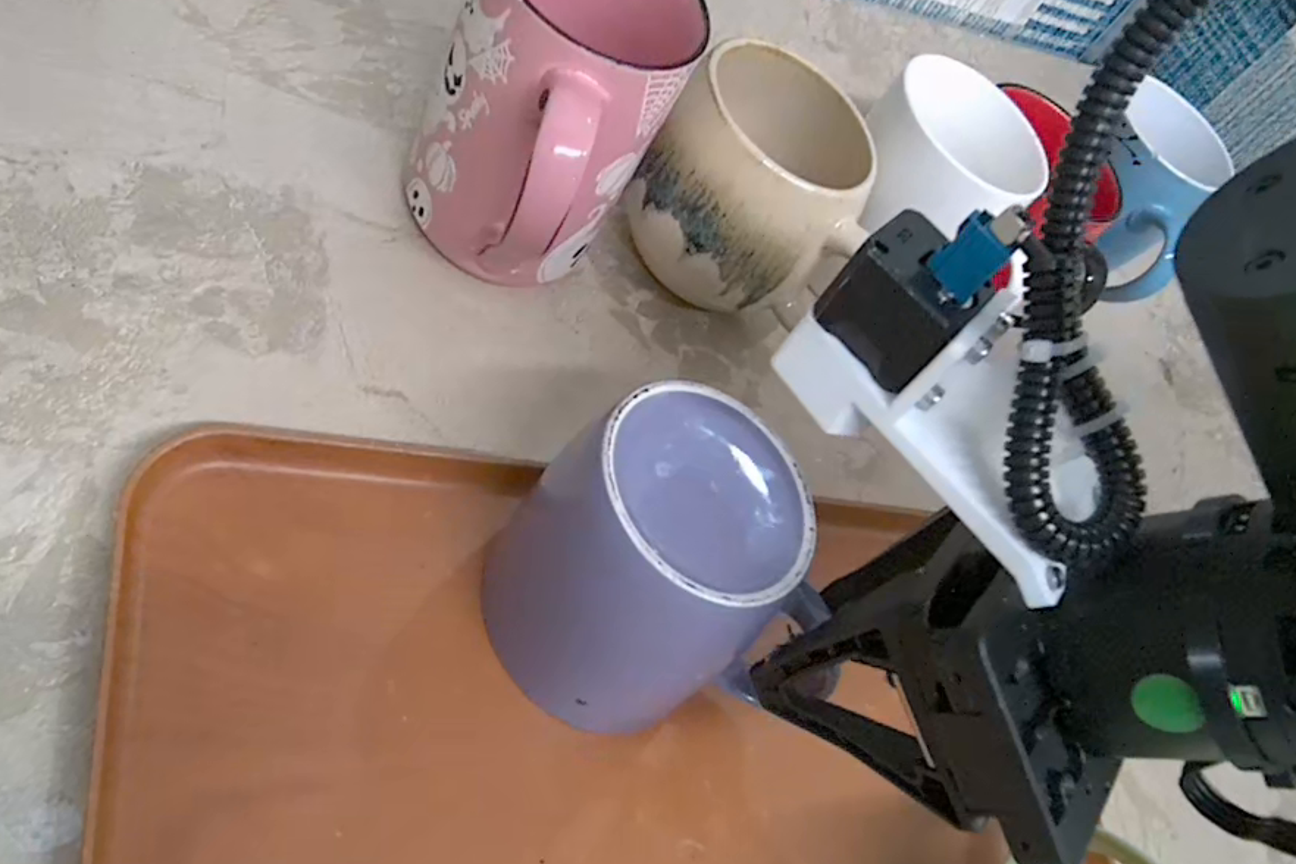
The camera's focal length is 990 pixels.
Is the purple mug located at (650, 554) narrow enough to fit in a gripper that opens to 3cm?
no
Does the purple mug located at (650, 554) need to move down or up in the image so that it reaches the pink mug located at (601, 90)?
up
